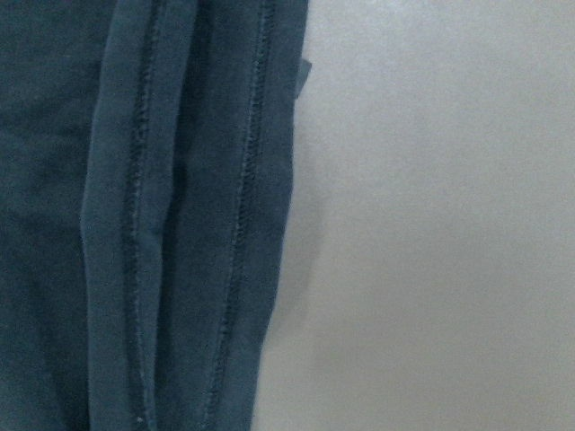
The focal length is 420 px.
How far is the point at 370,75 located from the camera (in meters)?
0.18

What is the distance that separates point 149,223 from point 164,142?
0.103 feet

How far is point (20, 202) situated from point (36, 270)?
0.03 m

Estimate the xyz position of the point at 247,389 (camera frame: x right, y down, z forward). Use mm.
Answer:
(-17, 73, 173)

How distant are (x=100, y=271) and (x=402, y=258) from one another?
12.5 cm

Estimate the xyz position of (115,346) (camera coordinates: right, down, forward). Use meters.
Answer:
(-0.063, 0.048, 0.152)

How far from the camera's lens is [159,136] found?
0.16 m

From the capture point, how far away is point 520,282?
196 mm

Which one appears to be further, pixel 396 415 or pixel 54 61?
pixel 396 415

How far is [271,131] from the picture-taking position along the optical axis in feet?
0.55

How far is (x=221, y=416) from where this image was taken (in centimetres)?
16.8

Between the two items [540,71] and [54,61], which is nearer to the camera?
[54,61]

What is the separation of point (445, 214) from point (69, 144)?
16.2cm

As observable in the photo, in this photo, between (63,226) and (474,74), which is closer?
(63,226)

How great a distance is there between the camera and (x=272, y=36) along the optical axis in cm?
16.8

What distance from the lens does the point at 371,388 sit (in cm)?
18.5

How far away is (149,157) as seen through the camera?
15.6 cm

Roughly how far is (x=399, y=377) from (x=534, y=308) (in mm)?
73

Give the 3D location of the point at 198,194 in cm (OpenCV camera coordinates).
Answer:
(-3.6, -0.8, 16.4)

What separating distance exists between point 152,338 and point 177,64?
4.15 inches

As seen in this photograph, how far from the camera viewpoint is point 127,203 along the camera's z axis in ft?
0.51
